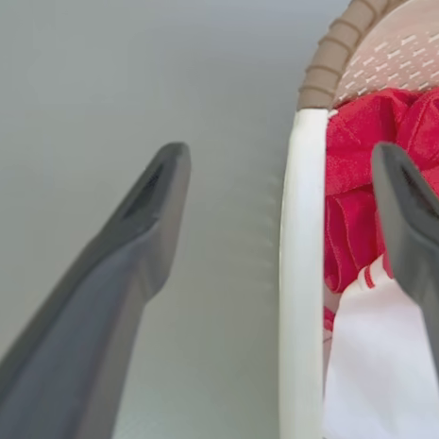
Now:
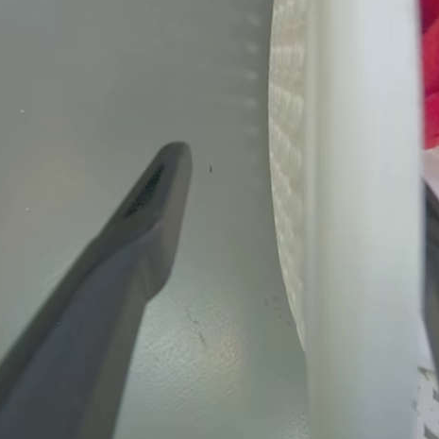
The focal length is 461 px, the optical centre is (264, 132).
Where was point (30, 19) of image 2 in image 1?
[100, 174]
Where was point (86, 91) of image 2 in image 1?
hidden
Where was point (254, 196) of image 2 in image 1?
[267, 330]
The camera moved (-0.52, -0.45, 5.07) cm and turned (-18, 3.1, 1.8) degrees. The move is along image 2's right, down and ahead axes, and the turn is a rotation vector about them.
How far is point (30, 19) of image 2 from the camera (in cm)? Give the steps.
Same point in image 1: (100, 174)
Lens distortion: small
Corrected for the turn = (100, 174) rotated by (18, -3.1, -1.8) degrees = (67, 32)
Shift in x = 67 - 30 = 37 px
Pixels from centre = 67 - 264 = -197 px
Depth = (focal length · move right - pixels from centre · move ahead) / shift = (461 · (-0.52) - (-197) · 5.07) / 37 = (-239.72 - (-998.79)) / 37 = 759.07 / 37 = 20.5 cm
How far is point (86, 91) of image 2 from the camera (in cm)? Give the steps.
Same point in image 1: hidden, so can't triangulate
Estimated depth ≈ 19.8 cm
